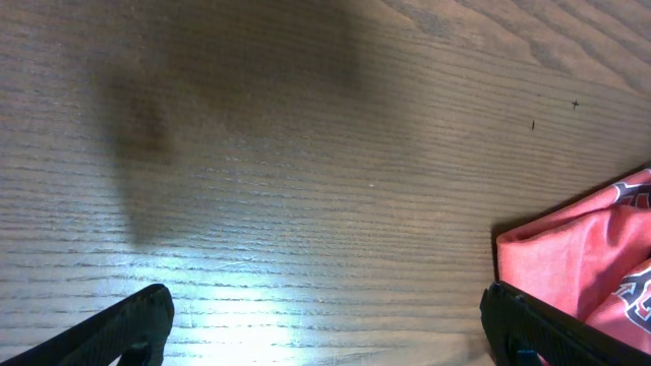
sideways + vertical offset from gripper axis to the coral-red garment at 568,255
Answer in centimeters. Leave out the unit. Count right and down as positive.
(15.7, 6.4)

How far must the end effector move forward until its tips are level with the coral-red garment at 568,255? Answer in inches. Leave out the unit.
4.0

